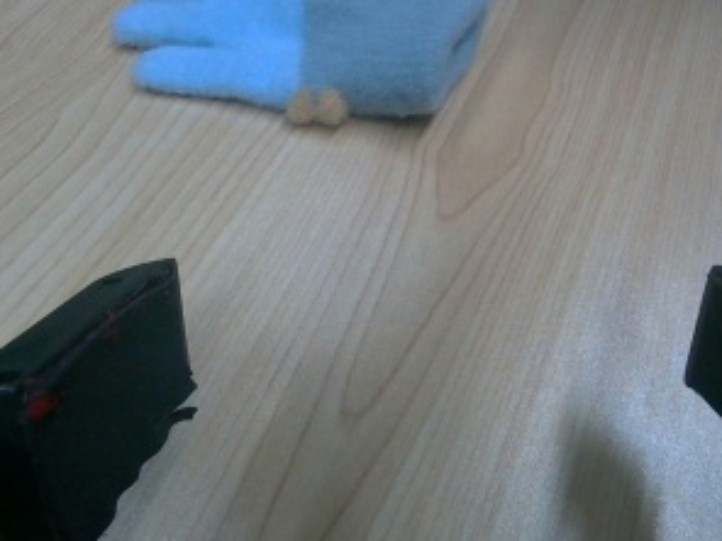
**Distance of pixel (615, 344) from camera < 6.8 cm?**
No.

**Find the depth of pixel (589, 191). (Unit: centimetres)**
Close to 14.4 cm.

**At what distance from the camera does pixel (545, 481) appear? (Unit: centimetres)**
Approximately 10.5 cm.

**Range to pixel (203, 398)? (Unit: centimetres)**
I'd say 12.1 cm.

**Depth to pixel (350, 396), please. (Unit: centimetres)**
11.8 cm from the camera.

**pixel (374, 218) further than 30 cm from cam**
No.

